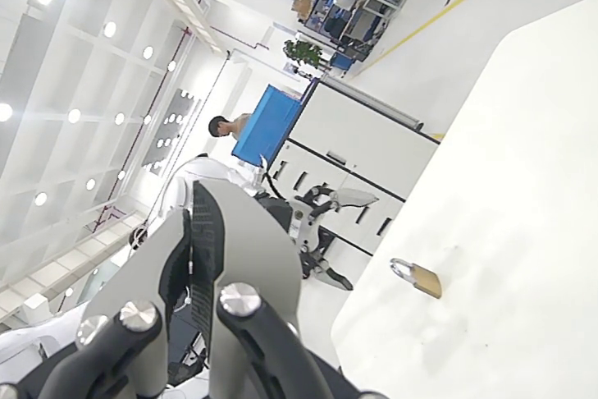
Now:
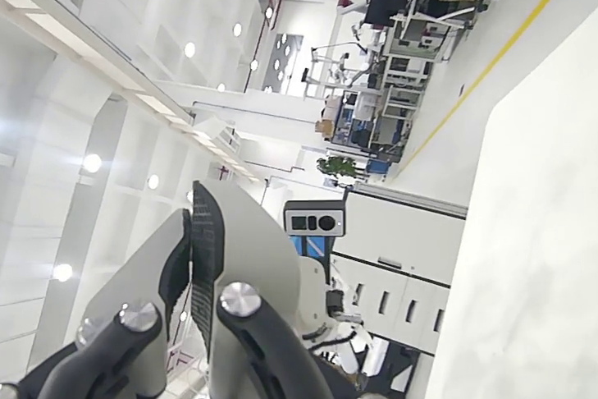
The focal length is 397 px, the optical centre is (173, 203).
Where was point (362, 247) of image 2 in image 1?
[316, 139]
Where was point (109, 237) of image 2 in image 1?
[55, 82]
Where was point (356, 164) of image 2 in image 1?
[322, 54]
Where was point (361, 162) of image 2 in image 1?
[327, 54]
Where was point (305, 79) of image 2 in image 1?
out of view
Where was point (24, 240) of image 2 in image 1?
out of view
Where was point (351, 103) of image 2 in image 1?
out of view
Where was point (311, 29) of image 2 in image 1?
out of view
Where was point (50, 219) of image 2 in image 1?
out of view
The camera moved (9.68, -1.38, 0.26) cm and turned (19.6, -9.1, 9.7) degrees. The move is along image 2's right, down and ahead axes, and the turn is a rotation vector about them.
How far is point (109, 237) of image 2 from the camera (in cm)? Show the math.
Same point in image 1: (55, 82)
Lens distortion: small
Without the rotation = (55, 82) rotated by (-19.6, 9.1, -9.7) degrees = (118, 237)
Shift in x = 118 - 109 = 9 px, too small to triangulate
Depth by eye ~ 539.1 cm
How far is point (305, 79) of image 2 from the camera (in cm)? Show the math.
Same point in image 1: out of view, so can't triangulate
Depth by eye ~ 619.3 cm
